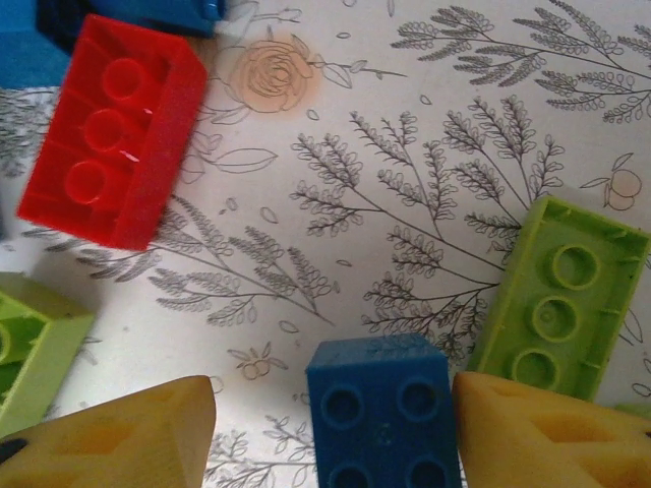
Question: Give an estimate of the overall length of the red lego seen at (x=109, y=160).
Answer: 6.3 centimetres.

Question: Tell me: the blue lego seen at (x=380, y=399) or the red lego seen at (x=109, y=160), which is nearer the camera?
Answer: The blue lego.

